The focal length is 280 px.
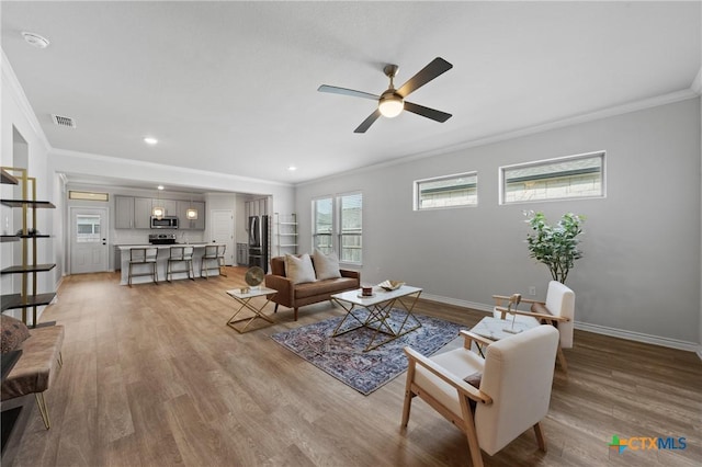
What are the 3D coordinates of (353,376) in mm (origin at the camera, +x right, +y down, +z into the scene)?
(24, 1261, 2424)

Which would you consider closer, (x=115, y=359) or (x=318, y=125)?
(x=115, y=359)

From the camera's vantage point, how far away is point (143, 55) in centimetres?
227

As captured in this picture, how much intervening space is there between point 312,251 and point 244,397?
218 inches

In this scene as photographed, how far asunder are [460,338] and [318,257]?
8.25 ft

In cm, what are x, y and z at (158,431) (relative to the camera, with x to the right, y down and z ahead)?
(-123, 126, 176)

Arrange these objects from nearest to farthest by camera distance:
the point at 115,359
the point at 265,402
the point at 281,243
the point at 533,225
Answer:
1. the point at 265,402
2. the point at 115,359
3. the point at 533,225
4. the point at 281,243

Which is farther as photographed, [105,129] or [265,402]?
[105,129]

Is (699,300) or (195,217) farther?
(195,217)

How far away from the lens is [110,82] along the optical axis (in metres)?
2.65

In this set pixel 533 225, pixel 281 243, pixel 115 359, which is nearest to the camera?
pixel 115 359

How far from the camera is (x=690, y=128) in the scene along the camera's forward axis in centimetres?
291

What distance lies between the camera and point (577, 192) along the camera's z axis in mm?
3668

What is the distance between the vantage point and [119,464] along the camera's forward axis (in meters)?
1.51

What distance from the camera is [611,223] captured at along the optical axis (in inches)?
132

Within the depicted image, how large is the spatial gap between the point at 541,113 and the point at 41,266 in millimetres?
5985

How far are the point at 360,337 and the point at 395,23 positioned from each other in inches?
120

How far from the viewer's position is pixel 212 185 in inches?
256

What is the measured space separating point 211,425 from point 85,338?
8.74 feet

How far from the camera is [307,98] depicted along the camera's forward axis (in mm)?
3018

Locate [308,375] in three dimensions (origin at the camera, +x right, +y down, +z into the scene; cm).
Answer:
(-38, 127, 245)

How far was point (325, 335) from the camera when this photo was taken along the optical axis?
3.32 metres

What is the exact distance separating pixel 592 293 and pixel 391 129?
3.38 metres
